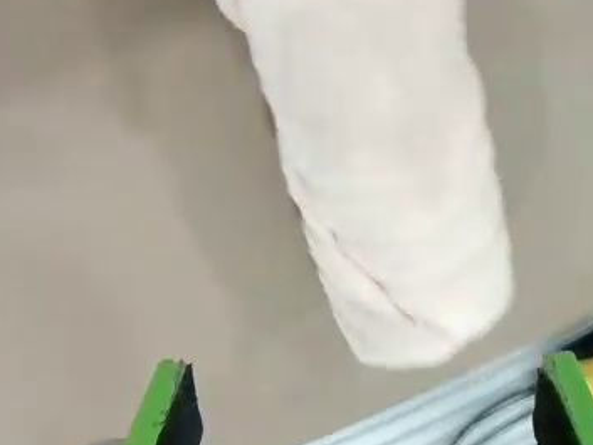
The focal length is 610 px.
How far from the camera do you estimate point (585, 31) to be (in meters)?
0.25

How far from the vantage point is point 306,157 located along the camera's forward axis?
7.54 inches

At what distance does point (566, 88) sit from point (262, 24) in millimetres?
162

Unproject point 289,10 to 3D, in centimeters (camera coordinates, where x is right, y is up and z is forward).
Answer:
(-0.3, 5.9, 16.3)

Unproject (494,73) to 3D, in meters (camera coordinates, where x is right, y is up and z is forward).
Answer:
(0.084, 0.064, 0.246)

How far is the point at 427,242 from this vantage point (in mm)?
198

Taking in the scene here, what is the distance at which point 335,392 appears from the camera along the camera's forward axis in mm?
299

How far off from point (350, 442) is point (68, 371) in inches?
13.17

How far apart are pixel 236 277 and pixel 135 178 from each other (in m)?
0.06

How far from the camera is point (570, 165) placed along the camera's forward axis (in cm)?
27.9

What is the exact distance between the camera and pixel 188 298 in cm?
25.5

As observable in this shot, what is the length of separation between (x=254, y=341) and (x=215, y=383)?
29 millimetres

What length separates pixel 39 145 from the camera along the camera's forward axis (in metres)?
0.21

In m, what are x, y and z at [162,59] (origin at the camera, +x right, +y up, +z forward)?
(-0.049, 0.058, 0.212)

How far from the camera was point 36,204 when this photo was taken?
0.22 meters

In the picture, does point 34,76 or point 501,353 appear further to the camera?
point 501,353

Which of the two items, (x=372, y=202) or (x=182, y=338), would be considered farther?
(x=182, y=338)

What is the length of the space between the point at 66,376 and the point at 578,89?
10.64 inches

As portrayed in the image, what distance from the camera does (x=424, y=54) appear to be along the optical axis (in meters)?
0.17

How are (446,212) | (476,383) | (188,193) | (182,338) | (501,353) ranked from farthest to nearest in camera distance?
(476,383), (501,353), (182,338), (188,193), (446,212)

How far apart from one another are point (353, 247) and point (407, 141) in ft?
0.14

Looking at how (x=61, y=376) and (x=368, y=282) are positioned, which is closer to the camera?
(x=368, y=282)

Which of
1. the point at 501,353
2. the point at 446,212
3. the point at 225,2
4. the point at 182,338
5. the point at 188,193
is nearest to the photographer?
the point at 225,2
